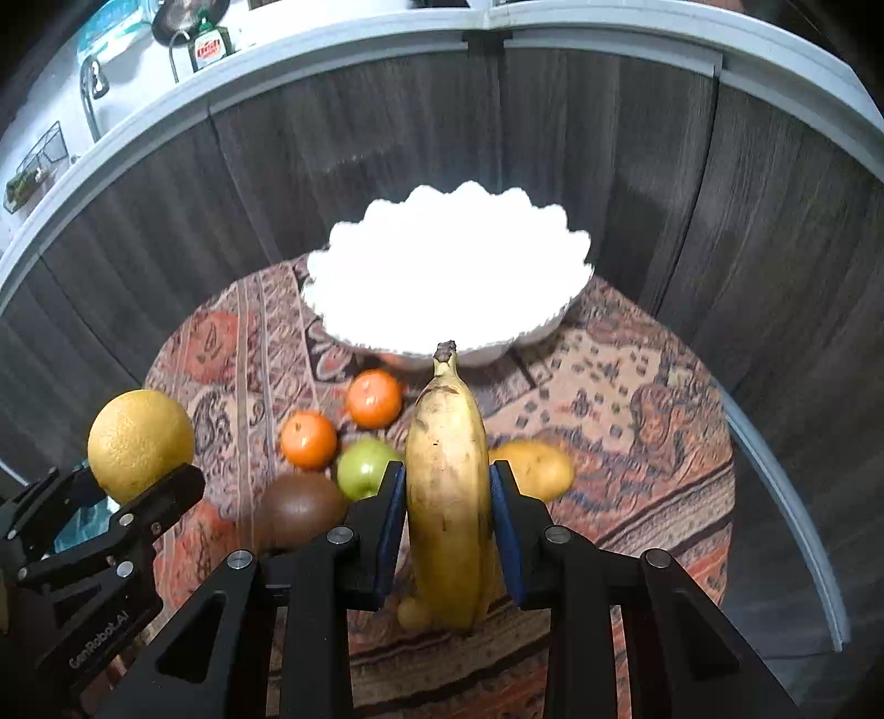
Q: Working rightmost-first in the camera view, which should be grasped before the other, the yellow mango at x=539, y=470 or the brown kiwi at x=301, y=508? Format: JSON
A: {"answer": "the yellow mango"}
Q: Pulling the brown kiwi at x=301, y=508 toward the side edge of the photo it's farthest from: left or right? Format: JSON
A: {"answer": "right"}
